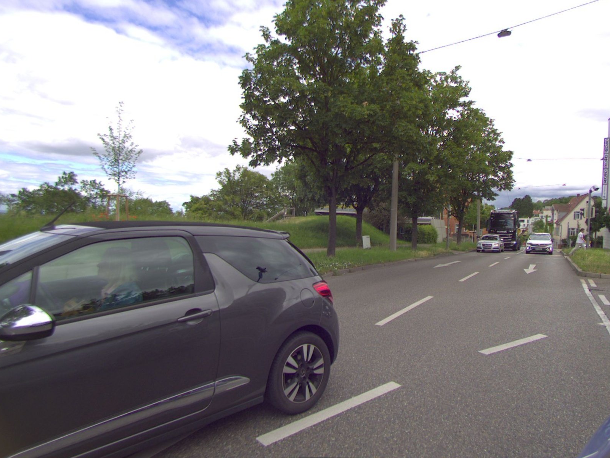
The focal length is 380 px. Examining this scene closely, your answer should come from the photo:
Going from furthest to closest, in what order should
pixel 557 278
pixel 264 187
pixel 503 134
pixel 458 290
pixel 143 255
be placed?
1. pixel 264 187
2. pixel 503 134
3. pixel 557 278
4. pixel 458 290
5. pixel 143 255

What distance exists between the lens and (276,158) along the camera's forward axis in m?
12.1

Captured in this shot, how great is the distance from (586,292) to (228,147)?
1132 cm

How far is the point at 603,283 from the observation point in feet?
33.6

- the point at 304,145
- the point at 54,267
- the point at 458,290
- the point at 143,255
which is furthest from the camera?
the point at 304,145

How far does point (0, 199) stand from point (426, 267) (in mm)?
45647

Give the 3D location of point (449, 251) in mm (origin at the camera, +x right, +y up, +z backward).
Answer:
(9524, -1438, -24506)

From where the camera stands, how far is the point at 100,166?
14180 millimetres

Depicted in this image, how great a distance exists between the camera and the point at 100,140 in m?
14.1

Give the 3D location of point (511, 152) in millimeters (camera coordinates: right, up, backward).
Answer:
(17285, 6119, -30861)

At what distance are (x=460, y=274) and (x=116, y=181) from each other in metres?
12.6

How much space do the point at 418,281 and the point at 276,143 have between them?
6.49 meters

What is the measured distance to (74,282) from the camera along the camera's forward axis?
3.04 meters

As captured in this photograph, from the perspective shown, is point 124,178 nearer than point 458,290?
No

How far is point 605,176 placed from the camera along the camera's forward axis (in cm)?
6609

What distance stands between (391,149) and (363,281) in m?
5.30

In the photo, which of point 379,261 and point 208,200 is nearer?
point 379,261

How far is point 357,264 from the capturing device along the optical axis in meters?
13.1

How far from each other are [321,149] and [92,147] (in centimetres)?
826

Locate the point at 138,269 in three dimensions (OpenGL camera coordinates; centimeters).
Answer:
(-114, -27, -265)

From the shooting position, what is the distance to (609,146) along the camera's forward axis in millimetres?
65779

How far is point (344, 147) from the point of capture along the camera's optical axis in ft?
50.7

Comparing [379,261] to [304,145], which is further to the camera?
[379,261]
